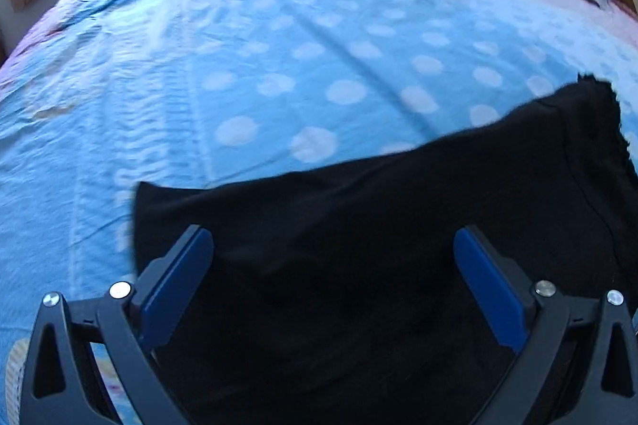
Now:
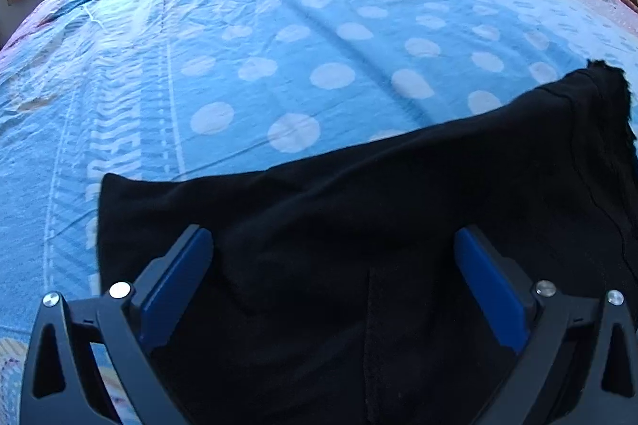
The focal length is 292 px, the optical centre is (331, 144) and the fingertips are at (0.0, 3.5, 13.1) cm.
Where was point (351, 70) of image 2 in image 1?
[362, 86]
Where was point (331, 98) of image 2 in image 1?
[346, 113]
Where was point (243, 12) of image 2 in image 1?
[258, 29]
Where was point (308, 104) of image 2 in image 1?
[325, 119]
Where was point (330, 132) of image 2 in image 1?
[346, 144]
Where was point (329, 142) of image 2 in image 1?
[344, 153]
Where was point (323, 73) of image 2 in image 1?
[337, 89]
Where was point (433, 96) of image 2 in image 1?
[437, 110]
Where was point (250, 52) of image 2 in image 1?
[268, 69]
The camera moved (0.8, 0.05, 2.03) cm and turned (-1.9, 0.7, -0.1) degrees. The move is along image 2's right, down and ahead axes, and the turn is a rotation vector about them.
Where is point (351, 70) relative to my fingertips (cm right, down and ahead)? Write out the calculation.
Same point in image 1: (362, 86)
Lens distortion: small
Without the rotation = (362, 86) rotated by (1.9, -0.7, 0.1) degrees = (359, 76)
Disparity in x = 359 − 351 = 8 px, too small to triangulate
Depth by eye ≈ 20.7 cm
Right of the camera ≈ 1.4 cm
Down from the camera ≈ -5.4 cm
From the fingertips = (right, down, depth) − fingertips = (1.4, -5.4, 20.7) − (0.0, 3.5, 13.1) = (1.4, -8.9, 7.6) cm
Is that point where the fingertips would close? no
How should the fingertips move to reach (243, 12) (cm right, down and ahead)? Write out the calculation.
Same point in image 1: (258, 29)
Lens distortion: too large to triangulate
Depth by eye ≈ 27.9 cm
Right of the camera ≈ -9.4 cm
Down from the camera ≈ -14.0 cm
From the fingertips = (right, down, depth) − fingertips = (-9.4, -14.0, 27.9) − (0.0, 3.5, 13.1) = (-9.4, -17.5, 14.8) cm
Is that point where the fingertips would close? no
